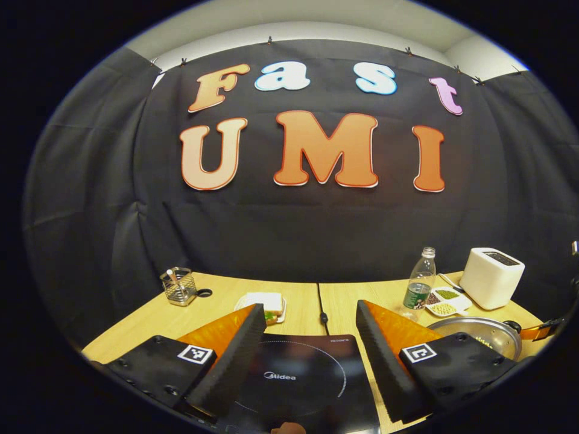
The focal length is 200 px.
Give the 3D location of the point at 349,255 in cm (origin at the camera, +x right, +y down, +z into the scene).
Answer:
(21.2, 15.8, 65.0)

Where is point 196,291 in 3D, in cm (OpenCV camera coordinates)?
(-30.4, 26.7, 52.5)

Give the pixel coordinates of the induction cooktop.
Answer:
(307,374)

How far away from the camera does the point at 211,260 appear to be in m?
0.736

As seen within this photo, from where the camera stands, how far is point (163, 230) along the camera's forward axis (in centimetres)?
72.2

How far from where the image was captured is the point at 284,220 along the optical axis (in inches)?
25.67

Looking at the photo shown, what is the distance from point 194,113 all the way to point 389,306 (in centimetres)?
106.7

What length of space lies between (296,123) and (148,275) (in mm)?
937

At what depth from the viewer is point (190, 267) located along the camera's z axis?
765 mm

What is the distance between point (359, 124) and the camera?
54.6 centimetres

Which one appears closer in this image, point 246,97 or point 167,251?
point 246,97

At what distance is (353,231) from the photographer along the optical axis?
2.055ft

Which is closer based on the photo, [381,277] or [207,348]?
[207,348]

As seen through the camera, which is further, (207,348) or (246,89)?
(246,89)

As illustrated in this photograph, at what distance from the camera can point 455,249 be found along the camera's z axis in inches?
23.15

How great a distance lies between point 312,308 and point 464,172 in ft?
2.637

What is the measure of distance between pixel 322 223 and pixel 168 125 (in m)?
0.846

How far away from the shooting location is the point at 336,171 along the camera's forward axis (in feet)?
1.957
